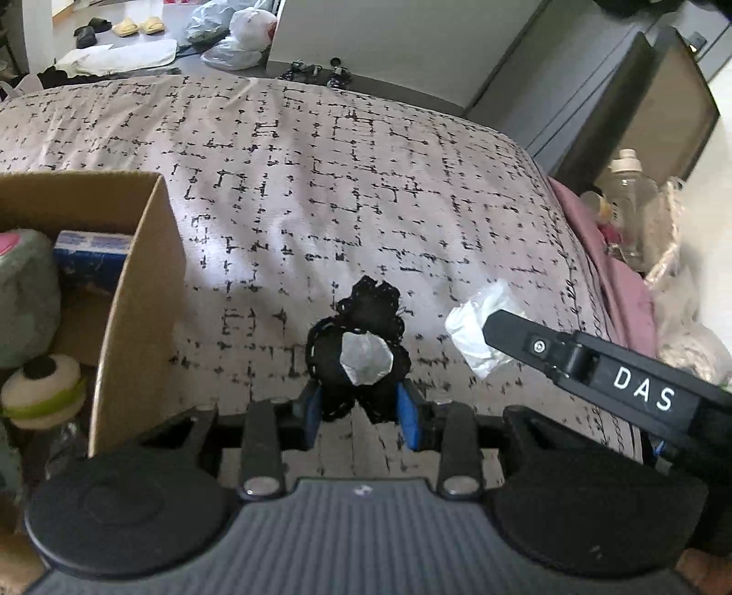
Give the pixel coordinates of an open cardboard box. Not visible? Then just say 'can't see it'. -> [137, 293]
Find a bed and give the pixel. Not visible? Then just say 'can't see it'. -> [320, 182]
